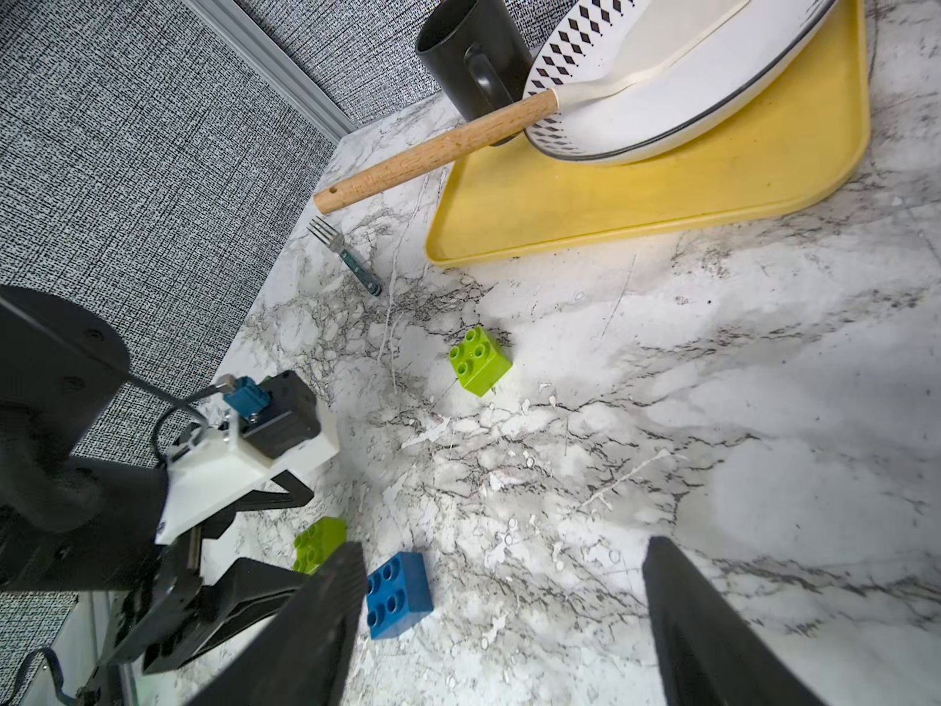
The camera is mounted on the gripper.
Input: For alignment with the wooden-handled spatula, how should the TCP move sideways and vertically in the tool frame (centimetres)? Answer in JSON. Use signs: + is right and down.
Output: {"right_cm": 12.4, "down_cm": -15.2}
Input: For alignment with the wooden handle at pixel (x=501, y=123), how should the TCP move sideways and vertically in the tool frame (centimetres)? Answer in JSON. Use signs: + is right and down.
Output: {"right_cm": -0.2, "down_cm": -9.2}
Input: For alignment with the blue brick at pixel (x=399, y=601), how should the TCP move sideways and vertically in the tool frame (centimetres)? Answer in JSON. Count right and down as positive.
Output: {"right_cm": -5.9, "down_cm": 13.7}
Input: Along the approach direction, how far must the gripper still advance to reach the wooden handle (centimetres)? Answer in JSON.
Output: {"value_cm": 25.8}
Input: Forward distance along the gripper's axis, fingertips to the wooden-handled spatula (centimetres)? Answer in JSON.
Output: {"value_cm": 29.2}
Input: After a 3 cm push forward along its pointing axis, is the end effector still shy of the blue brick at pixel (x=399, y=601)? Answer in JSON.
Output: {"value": true}
